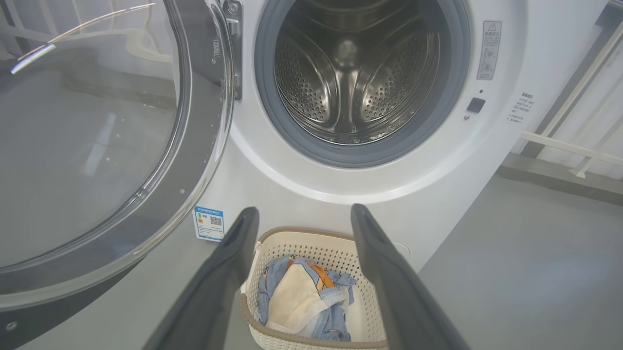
Say the depth of the spot at pixel column 482, row 147.
Options: 27.7 inches | 15.6 inches
15.6 inches
hey which is further back, the spot at pixel column 252, row 108 or the spot at pixel column 395, row 205
Options: the spot at pixel column 395, row 205 | the spot at pixel column 252, row 108
the spot at pixel column 395, row 205
Determine whether the spot at pixel column 269, row 246 is located at a distance greater than 11 inches from the camera.
Options: No | Yes
Yes
State how much farther from the camera the spot at pixel column 552, row 281 is than the spot at pixel column 272, row 91.
Options: 25.9 inches | 12.1 inches | 55.6 inches
12.1 inches
